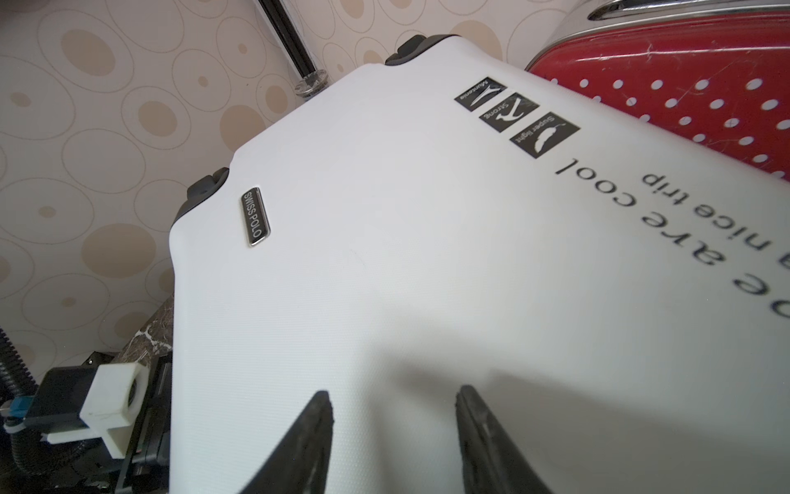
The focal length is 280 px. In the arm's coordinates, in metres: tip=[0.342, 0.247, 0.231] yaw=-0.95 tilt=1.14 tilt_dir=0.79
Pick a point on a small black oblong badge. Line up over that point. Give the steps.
Small black oblong badge: at (255, 216)
Going straight down, the gripper lands at: (414, 413)
Error right in the picture ≈ -0.112 m
Error up in the picture ≈ 0.120 m
Picture right, in the arm's axes = (cos(yaw), sin(yaw)) = (cos(-0.95), sin(-0.95)) = (0.582, -0.813)
Picture up, in the arm's axes = (-sin(yaw), cos(yaw)) = (0.813, 0.582)
Move = error right · picture right + error up · picture up = -0.112 · (0.582, -0.813) + 0.120 · (0.813, 0.582) = (0.032, 0.161) m
New position = tip + move = (0.342, 0.247) + (0.032, 0.161) = (0.374, 0.408) m
Length of the move = √(0.032² + 0.161²) = 0.164 m
Lined up to begin with (within 0.02 m)? 0.164 ≥ 0.02, so no
